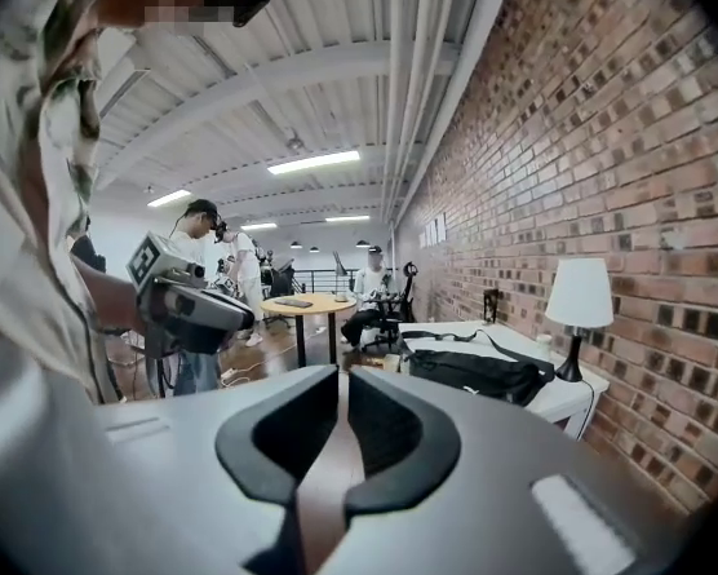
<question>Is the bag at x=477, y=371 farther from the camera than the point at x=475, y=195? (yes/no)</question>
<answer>No</answer>
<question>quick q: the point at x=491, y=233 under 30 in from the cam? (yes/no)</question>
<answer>No</answer>
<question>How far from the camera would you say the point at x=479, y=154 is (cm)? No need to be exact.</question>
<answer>105</answer>
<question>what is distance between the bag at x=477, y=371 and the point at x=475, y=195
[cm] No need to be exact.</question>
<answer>126</answer>
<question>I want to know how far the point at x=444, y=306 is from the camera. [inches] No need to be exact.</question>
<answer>83</answer>
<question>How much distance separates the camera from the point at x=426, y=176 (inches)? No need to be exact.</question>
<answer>98</answer>
